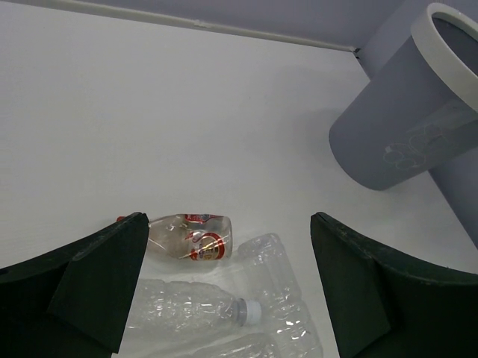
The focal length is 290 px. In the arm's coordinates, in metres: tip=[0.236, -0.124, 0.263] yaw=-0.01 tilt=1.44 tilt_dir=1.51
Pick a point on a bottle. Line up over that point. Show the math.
Bottle: pixel (180, 311)
Going straight down, the gripper lands at: (156, 296)
Offset right in the picture ≈ 0.029 m
Offset up in the picture ≈ -0.016 m
Picture right, in the arm's axes = (cos(yaw), sin(yaw)) = (cos(-0.01), sin(-0.01)) = (1.000, -0.010)
Picture up, in the arm's axes = (-sin(yaw), cos(yaw)) = (0.010, 1.000)
Move = offset right × picture right + offset up × picture up = 0.029 × (1.000, -0.010) + (-0.016) × (0.010, 1.000) = (0.029, -0.016) m
Goal = tip + move = (0.236, -0.124) + (0.029, -0.016) = (0.265, -0.140) m
Distance to move = √(0.029² + (-0.016)²) = 0.033 m
Lined up before the move (within 0.02 m)? 0.033 ≥ 0.02, so no
